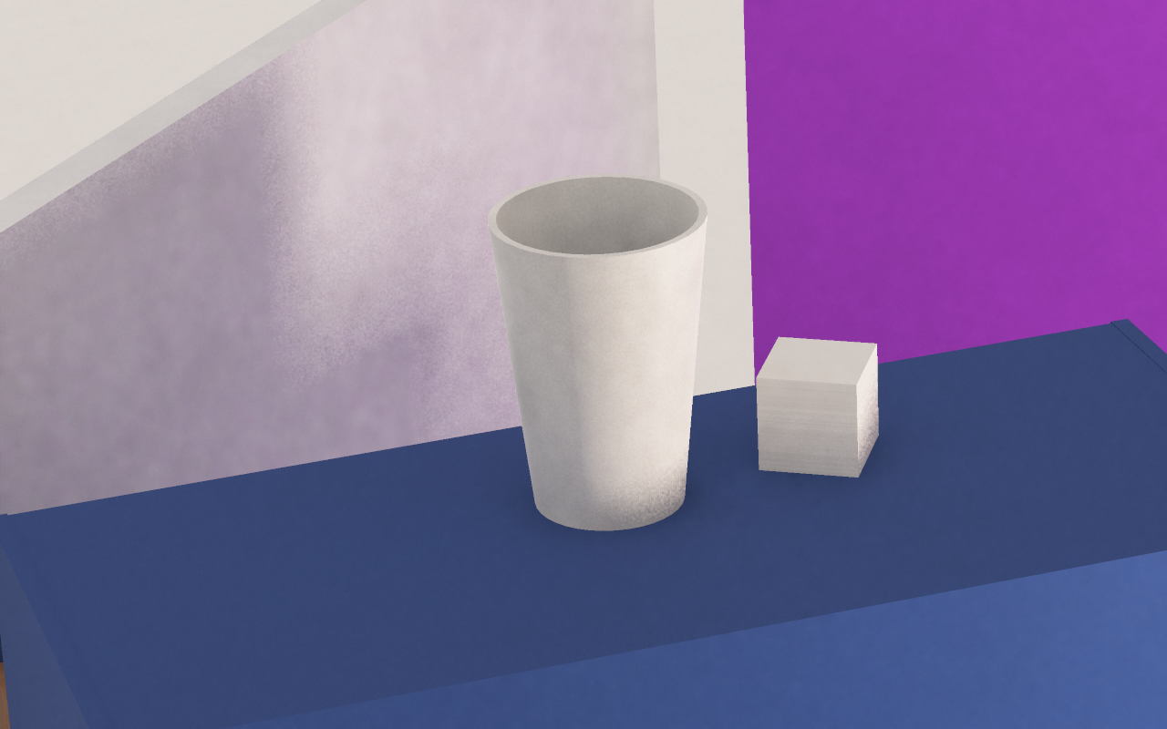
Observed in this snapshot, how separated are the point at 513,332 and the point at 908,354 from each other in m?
0.760

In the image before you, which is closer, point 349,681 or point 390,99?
point 349,681

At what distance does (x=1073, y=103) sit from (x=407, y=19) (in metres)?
0.346

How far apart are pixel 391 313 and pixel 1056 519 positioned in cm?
60.2

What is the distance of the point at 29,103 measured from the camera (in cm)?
608.3

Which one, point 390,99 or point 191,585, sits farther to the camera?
point 390,99

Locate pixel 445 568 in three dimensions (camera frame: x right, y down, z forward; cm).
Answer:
(-4.9, 7.3, 164.8)

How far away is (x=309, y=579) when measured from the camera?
5.395 feet

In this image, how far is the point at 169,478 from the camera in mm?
2040

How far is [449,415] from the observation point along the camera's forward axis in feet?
7.442

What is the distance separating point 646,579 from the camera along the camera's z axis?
163.3 centimetres

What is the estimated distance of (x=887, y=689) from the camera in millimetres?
1622

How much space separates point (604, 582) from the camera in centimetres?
163.2

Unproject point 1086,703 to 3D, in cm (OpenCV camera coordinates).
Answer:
(18.0, 12.1, 165.1)

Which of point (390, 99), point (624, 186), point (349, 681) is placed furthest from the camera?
point (390, 99)

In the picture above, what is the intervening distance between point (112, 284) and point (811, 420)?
40.1 cm

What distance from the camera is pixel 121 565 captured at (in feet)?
5.449
